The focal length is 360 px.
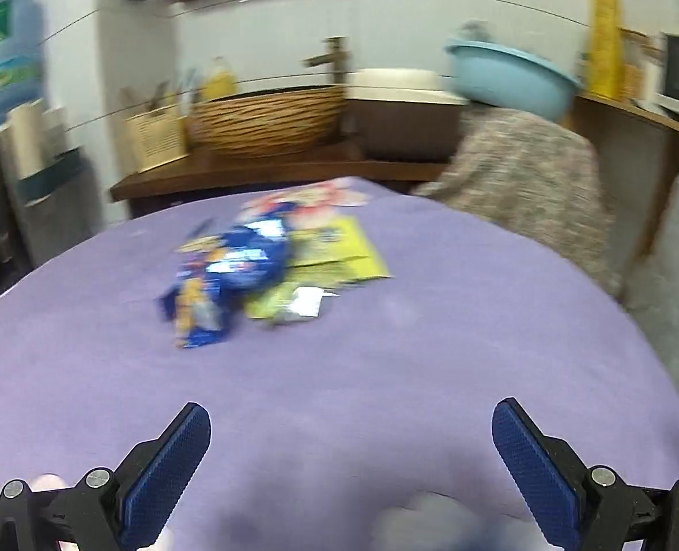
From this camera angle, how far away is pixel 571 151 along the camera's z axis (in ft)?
1.987

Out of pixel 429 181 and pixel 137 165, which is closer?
pixel 429 181

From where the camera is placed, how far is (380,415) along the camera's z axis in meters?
0.197

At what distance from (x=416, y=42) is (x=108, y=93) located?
87.0 centimetres

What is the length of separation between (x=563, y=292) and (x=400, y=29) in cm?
97.2

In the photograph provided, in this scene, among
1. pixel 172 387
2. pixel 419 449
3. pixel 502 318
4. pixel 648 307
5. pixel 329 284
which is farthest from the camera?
pixel 648 307

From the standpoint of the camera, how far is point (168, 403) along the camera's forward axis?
0.665 feet

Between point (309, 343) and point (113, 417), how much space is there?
0.152 meters

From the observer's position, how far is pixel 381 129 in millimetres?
623

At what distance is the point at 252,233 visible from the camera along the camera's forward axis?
11.14 inches

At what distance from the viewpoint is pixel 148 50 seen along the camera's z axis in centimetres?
77.5

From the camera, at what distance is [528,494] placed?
71 mm

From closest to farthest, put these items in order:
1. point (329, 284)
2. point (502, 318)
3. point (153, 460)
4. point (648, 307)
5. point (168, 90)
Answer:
point (153, 460)
point (502, 318)
point (329, 284)
point (648, 307)
point (168, 90)

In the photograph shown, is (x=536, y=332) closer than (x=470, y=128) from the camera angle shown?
Yes

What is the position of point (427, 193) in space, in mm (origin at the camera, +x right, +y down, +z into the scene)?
(173, -165, 676)

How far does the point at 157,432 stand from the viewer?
184 millimetres

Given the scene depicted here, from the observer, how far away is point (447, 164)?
0.656 m

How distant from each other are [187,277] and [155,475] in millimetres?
210

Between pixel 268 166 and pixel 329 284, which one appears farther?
pixel 268 166

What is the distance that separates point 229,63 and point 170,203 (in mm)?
542

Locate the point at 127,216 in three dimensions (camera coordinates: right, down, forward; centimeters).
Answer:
(-57.3, -17.0, 82.5)

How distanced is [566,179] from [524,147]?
0.129 meters

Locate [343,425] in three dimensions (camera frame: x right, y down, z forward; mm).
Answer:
(2, 86, 192)
